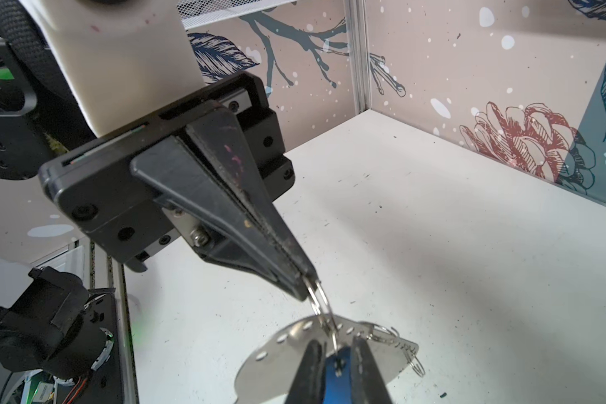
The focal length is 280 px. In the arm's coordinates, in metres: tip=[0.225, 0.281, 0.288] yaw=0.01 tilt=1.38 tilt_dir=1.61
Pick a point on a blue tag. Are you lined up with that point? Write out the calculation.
Blue tag: at (342, 401)
Spot straight below the gripper: (334, 354)
Error right in the picture ≈ 0.002 m
Error up in the picture ≈ -0.011 m
Picture right, in the arm's axes = (cos(yaw), sin(yaw)) = (cos(0.01), sin(0.01)) = (1.000, 0.010)
Picture up, in the arm's axes = (-sin(yaw), cos(yaw)) = (-0.010, 1.000)
Move = error right · picture right + error up · picture up = 0.002 · (1.000, 0.010) + (-0.011) · (-0.010, 1.000) = (0.002, -0.011) m
New position = tip + move = (0.225, 0.281) + (0.002, -0.011) = (0.227, 0.270) m
Length of the move = √(0.002² + (-0.011)²) = 0.011 m
Lined up (within 0.02 m)? 0.011 < 0.02, so yes
